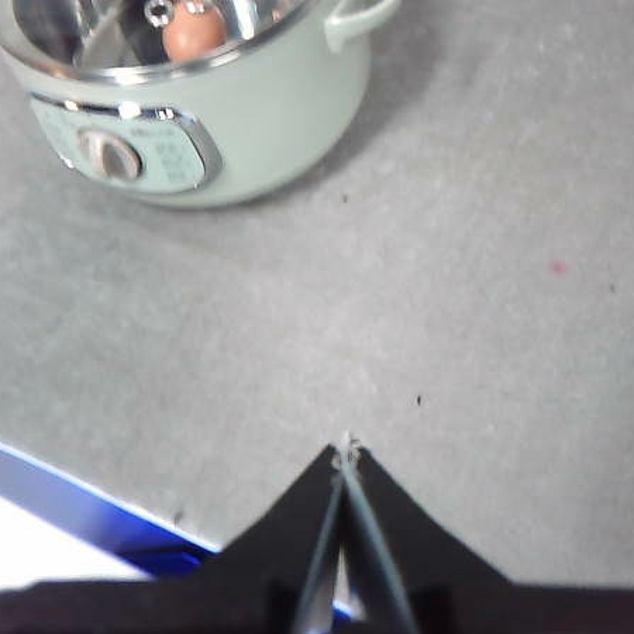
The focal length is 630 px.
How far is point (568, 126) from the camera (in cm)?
47.1
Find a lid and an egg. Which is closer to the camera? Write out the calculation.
Lid: pixel (100, 41), depth ≈ 47.2 cm
Egg: pixel (196, 28), depth ≈ 41.5 cm
Compare the depths: 41.5 < 47.2
Closer to the camera: egg
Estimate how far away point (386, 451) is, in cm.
38.7
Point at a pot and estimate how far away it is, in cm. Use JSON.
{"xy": [213, 126], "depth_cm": 38.0}
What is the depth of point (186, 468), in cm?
39.3
